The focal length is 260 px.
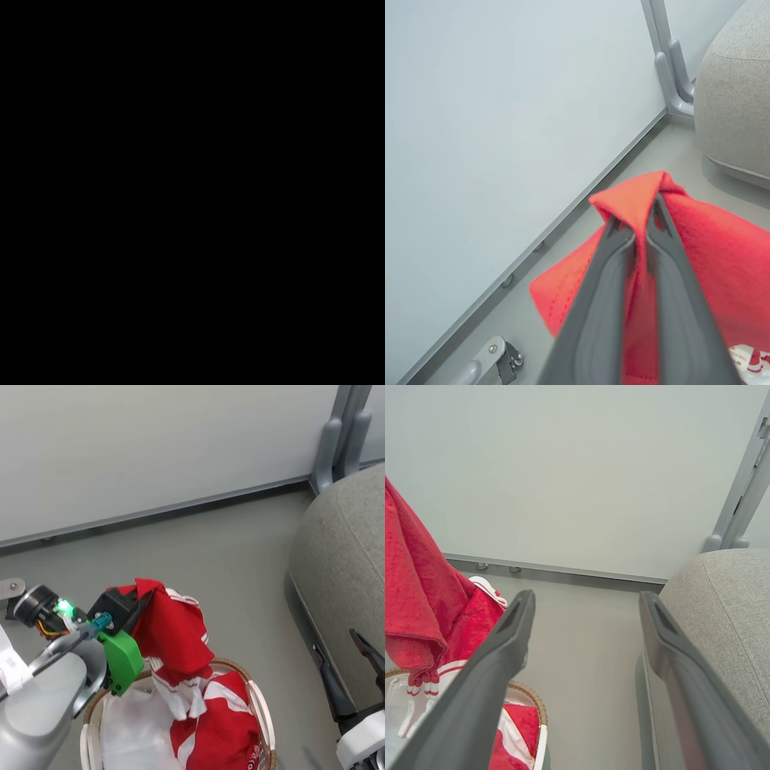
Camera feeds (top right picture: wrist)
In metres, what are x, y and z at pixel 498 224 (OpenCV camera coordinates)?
(-0.159, 0.067, 0.588)

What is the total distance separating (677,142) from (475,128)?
1.783ft

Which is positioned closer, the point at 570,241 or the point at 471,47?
the point at 471,47

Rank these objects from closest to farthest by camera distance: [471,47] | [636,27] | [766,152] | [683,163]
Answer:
[766,152], [471,47], [636,27], [683,163]

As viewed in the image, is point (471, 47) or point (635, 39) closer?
point (471, 47)

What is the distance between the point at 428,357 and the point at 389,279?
0.229 meters

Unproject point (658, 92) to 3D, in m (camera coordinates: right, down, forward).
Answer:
(0.232, -0.290, 0.709)

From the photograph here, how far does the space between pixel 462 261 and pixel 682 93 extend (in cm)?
72.0

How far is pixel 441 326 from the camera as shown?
1.982ft

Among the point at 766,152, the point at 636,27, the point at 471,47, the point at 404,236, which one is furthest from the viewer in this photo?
the point at 636,27

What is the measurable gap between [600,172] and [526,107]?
0.261 m

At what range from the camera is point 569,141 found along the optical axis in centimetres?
60.8

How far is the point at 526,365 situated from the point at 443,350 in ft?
0.806

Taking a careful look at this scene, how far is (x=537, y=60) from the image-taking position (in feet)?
1.629

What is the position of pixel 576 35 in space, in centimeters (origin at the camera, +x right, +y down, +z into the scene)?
(-0.2, -31.6, 51.7)

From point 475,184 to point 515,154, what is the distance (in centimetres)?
9.2

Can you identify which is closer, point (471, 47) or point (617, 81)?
point (471, 47)

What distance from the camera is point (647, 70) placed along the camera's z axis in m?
0.655

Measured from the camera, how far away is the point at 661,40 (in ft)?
2.113

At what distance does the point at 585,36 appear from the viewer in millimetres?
527

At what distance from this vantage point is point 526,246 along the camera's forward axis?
0.652m

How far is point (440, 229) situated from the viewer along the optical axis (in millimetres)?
523

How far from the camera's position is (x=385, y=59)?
15.21 inches
